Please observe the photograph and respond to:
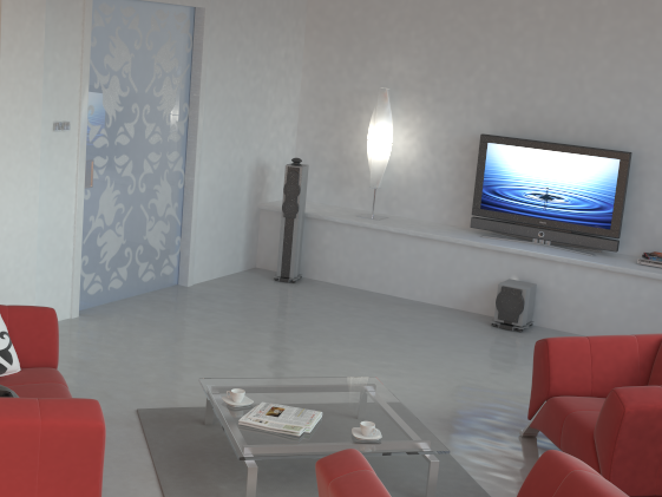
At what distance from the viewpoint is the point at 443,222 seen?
1011 cm

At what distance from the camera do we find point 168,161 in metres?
9.05

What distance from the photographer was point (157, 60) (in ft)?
28.5

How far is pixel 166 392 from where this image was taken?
6669 mm

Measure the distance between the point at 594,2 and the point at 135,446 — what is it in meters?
5.78

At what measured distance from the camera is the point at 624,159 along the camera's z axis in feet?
29.4

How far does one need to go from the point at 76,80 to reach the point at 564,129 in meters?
4.34

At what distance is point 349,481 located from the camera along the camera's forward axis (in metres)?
3.91

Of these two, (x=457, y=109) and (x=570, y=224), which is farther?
(x=457, y=109)

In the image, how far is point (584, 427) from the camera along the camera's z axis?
5.61 meters

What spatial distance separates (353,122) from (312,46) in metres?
0.89

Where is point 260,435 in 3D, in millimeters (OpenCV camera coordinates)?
(-360, 946, 5319)

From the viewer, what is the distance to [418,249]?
9615 mm

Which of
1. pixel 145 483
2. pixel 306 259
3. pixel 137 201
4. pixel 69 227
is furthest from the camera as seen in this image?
pixel 306 259

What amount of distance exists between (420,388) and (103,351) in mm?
2245

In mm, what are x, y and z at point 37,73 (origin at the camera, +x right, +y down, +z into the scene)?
(-2002, -1190, 7101)

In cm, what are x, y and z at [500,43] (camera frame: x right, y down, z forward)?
(156, -189, 961)

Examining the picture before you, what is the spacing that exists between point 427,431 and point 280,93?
5462mm

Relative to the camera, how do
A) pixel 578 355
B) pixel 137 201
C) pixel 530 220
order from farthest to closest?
1. pixel 530 220
2. pixel 137 201
3. pixel 578 355

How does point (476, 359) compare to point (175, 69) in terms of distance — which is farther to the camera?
point (175, 69)

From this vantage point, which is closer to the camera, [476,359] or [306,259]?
[476,359]

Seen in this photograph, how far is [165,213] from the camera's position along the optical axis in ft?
30.0

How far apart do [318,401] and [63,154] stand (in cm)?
310
